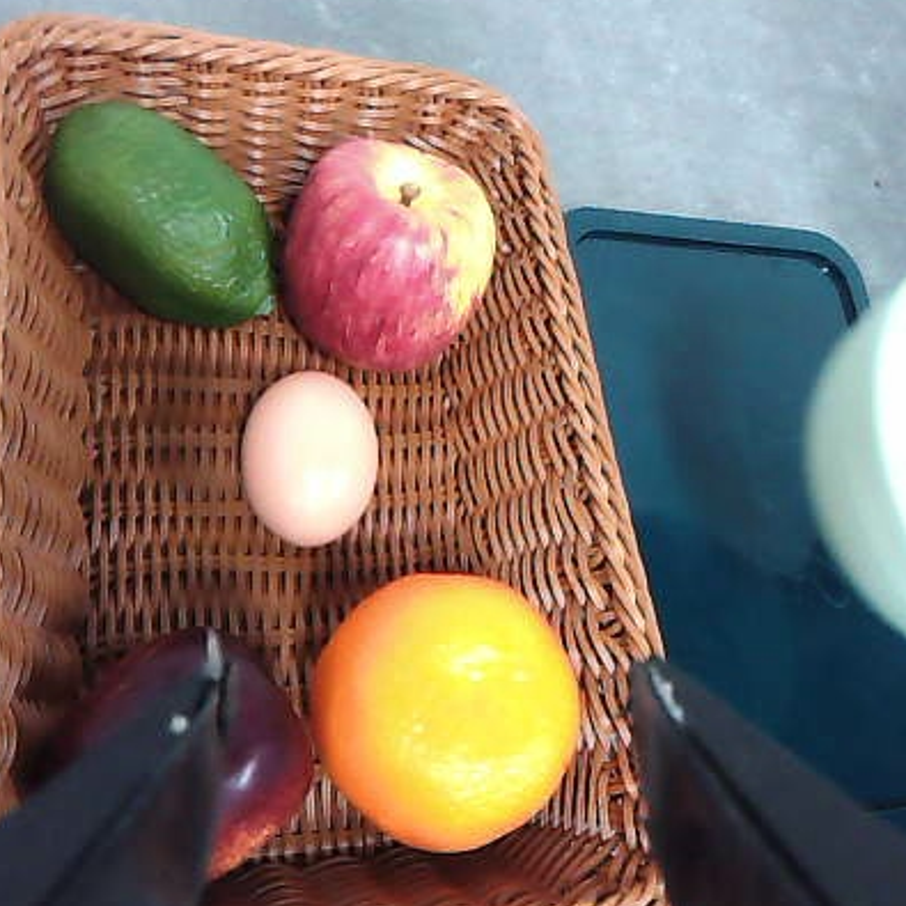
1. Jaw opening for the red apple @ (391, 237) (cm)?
It measures about 6.7cm.
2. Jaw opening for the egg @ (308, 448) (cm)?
It measures about 4.3cm.
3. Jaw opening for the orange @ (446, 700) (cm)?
It measures about 7.4cm.
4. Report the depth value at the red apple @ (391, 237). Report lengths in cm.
It's 32.7cm away.
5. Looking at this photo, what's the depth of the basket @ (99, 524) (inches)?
The basket @ (99, 524) sits about 13.0in away.
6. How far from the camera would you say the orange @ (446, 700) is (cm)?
Close to 28.0cm.
